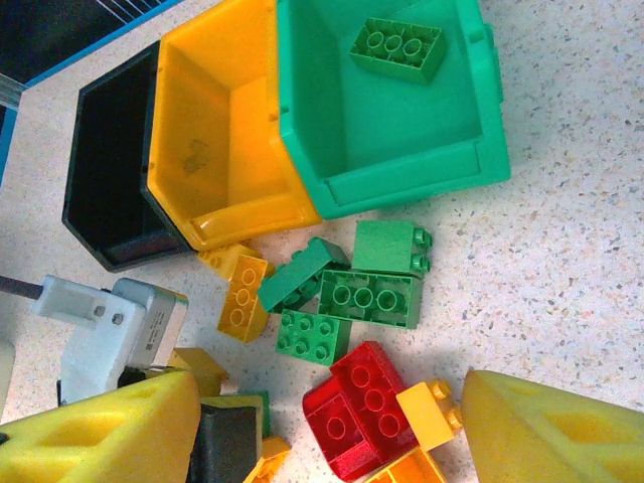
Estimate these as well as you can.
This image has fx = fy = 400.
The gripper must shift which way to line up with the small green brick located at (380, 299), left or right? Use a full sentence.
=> To grasp the small green brick located at (380, 299), the jaws have to slide right.
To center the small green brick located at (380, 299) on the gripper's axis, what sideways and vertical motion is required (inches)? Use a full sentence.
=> To center the small green brick located at (380, 299) on the tool axis, the gripper moves 1.4 inches to the right and 2.7 inches down.
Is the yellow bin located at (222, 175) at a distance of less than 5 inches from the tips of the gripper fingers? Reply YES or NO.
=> NO.
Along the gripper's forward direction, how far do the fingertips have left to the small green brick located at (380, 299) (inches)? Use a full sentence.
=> The gripper's remaining advance to be level with the small green brick located at (380, 299) is 5.6 inches.
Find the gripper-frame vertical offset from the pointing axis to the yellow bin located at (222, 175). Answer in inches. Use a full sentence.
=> The TCP, moving up or down in the gripper's frame to center on the yellow bin located at (222, 175), needs to go 1.1 inches down.
